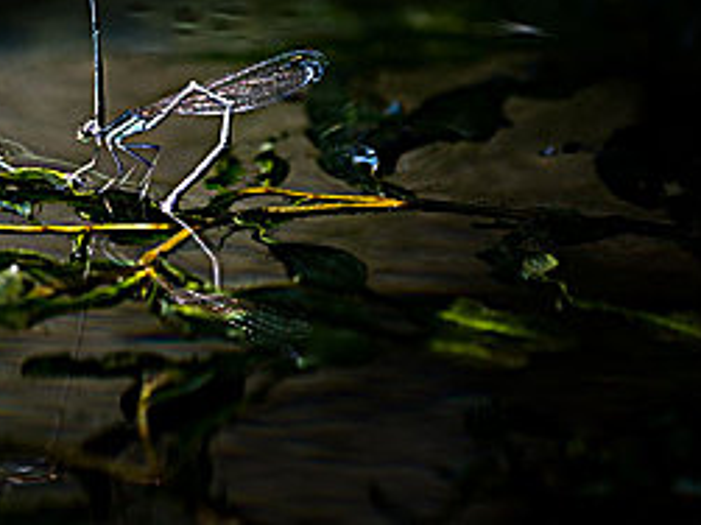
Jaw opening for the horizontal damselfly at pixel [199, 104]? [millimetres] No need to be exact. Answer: Approx. 33 millimetres.
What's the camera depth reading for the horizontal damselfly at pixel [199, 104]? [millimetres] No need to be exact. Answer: Approx. 249 millimetres.
